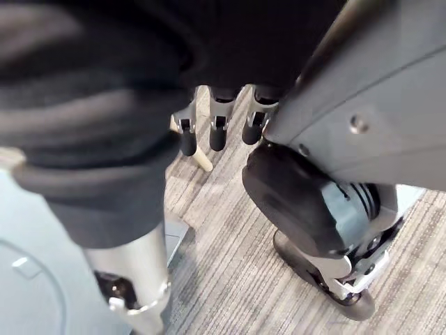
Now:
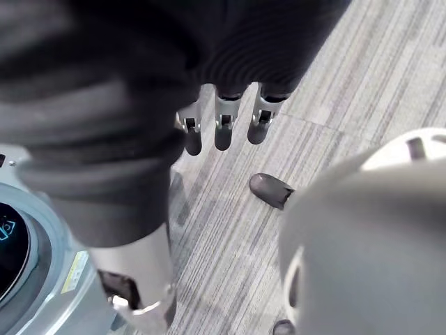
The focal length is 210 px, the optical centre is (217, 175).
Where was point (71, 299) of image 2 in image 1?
out of view
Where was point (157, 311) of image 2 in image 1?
on the gripper
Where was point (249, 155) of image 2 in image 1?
hidden
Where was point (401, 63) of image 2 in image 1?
out of view
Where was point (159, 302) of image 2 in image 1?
on the gripper
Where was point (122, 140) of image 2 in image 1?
on the gripper
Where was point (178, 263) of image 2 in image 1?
out of view
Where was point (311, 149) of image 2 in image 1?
hidden
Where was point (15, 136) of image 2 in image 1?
on the gripper
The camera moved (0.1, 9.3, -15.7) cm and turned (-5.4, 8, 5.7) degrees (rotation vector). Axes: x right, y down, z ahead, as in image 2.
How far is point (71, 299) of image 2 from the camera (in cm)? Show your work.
Match in image 1: out of view, so can't triangulate
Estimated depth ≈ 42.3 cm
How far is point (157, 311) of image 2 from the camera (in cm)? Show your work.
Match in image 1: it moves with the camera, so can't triangulate
Estimated depth ≈ 8.2 cm
